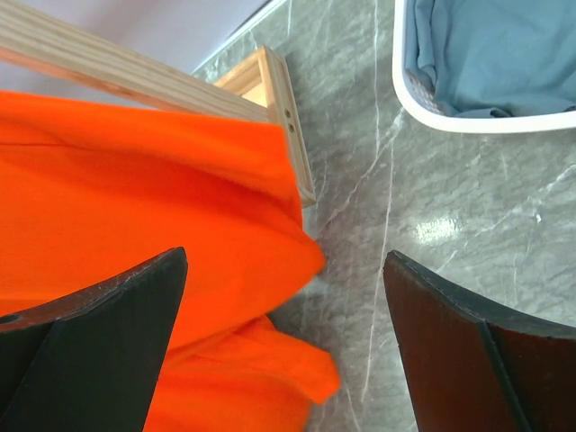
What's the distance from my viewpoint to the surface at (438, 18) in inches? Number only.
13.9
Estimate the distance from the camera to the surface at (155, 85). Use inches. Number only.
13.8
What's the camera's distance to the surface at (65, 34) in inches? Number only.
11.5
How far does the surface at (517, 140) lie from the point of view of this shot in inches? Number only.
14.1
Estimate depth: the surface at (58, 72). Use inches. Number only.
11.3
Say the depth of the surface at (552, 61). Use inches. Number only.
12.2
